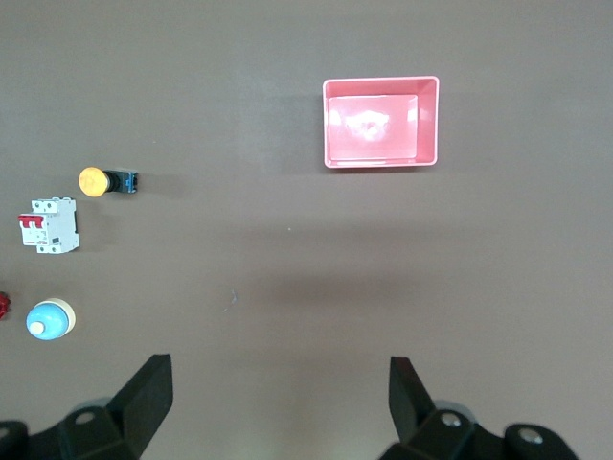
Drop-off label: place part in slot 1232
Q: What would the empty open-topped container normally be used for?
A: Holding or sorting small items
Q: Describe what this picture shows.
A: Two black gripper fingers reach over a plain grey surface with an empty pink bin at the upper right and a few small parts along the left side, including a yellow-topped button, a white block with a red switch and a round blue and cream piece.
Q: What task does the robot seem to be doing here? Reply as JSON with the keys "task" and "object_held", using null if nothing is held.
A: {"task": "possibly picking up small parts and placing them in the container", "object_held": null}
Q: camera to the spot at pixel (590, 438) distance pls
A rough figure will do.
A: 615 millimetres.
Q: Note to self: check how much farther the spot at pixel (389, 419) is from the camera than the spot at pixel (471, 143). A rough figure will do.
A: 81 millimetres.
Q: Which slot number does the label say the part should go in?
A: Slot 1232
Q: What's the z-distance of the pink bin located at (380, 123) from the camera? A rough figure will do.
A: 531 millimetres.
